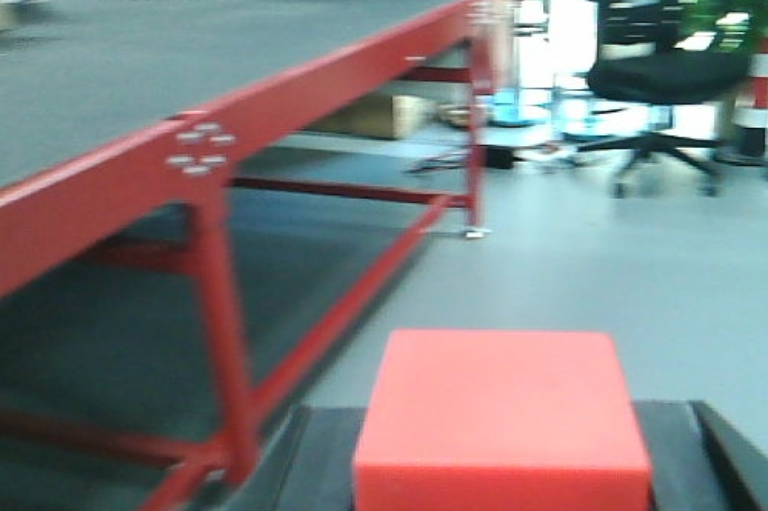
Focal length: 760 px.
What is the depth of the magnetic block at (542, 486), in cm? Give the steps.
Actual size ~ 3.3 cm
Edges: (354, 486), (650, 486)
Size in pixels = 650 - 354 = 296 px
Depth = focal length * actual size / size in pixels = 760 * 3.3 / 296 = 8.5 cm
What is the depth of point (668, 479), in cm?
9.1
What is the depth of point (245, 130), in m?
1.225
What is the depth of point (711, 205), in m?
2.833
